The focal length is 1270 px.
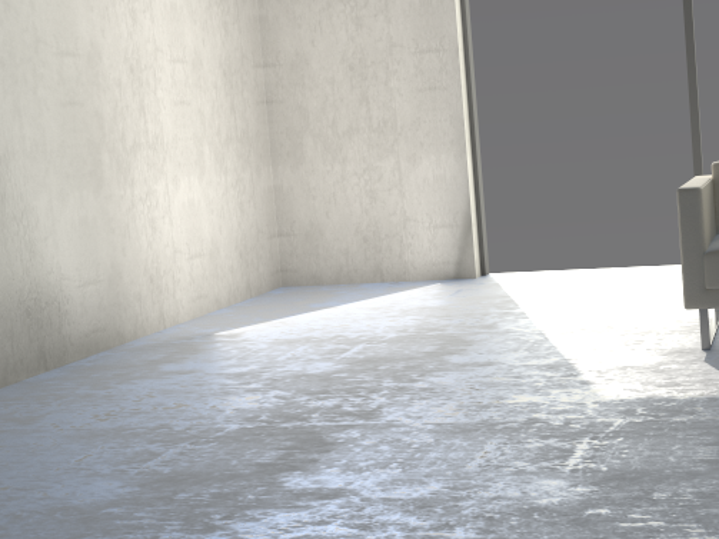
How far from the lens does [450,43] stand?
7091 mm

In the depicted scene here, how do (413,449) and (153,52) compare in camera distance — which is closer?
(413,449)

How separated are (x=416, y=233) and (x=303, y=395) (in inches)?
119

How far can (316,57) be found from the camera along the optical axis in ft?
24.2

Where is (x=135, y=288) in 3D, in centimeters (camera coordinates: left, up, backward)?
(104, -8, -604)

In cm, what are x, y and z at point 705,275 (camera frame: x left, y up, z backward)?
(-124, -2, -446)

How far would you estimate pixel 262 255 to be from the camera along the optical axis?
24.2 feet

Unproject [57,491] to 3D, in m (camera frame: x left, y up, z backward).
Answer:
(0.79, -0.58, -3.45)

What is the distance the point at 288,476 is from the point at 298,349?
1990mm

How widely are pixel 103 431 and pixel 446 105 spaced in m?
3.58

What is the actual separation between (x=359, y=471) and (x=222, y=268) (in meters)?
3.67

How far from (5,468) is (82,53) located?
246cm

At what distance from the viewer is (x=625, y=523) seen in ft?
8.86

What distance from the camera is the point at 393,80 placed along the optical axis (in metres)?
7.23

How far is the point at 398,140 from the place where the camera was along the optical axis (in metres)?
7.27

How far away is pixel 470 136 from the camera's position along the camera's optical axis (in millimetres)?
7237

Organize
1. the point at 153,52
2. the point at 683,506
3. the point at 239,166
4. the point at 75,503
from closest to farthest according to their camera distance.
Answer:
1. the point at 683,506
2. the point at 75,503
3. the point at 153,52
4. the point at 239,166

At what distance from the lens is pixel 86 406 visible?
4.55 metres

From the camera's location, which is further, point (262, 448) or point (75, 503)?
point (262, 448)

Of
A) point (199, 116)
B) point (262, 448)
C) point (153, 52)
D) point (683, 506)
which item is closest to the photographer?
point (683, 506)

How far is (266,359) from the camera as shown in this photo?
5169mm

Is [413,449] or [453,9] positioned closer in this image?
[413,449]

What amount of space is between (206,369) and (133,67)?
176 centimetres
